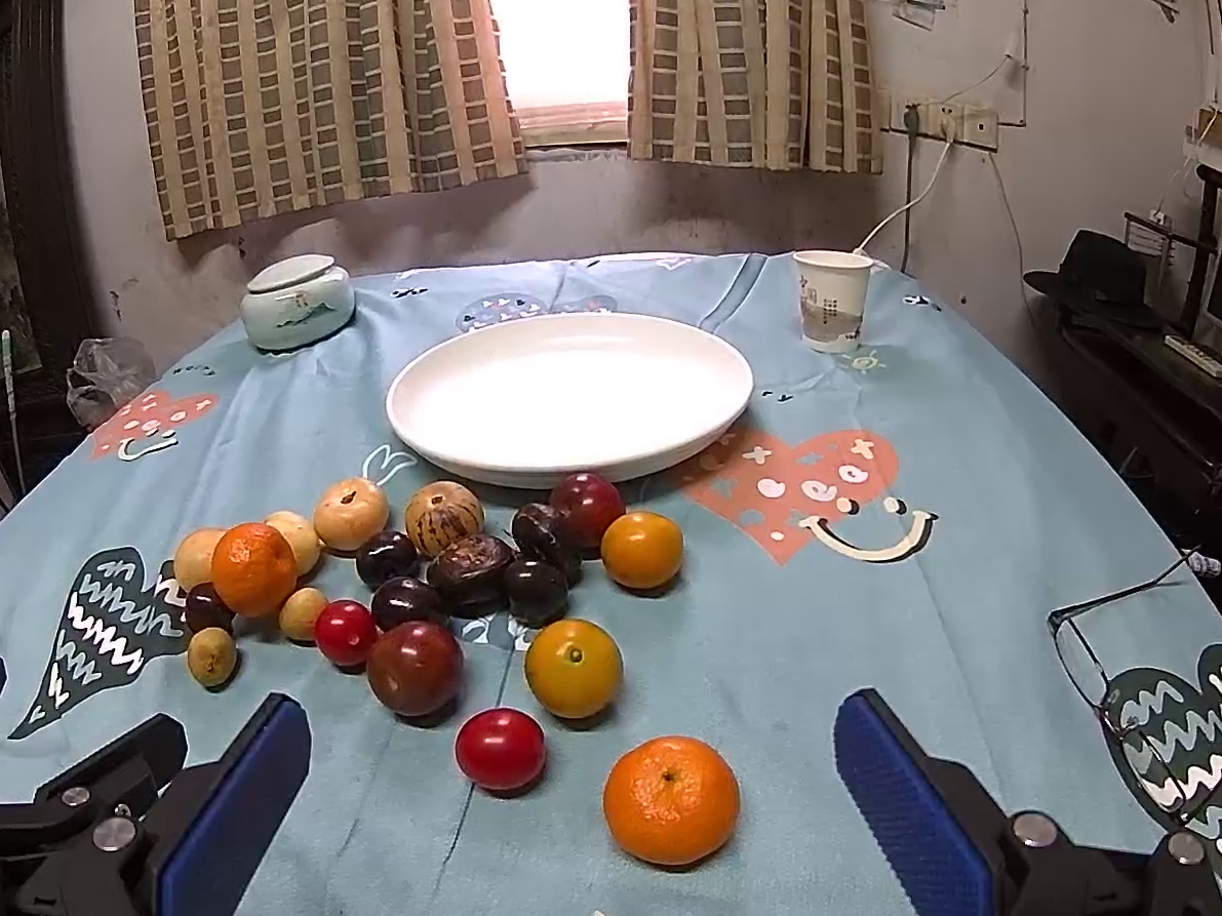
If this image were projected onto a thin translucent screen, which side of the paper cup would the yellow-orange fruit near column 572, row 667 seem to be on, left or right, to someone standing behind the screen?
Right.
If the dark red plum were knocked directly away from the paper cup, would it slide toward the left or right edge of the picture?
Left.
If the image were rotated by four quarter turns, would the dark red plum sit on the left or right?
Left.
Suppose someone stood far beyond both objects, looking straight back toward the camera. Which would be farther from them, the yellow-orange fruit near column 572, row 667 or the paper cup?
The yellow-orange fruit.
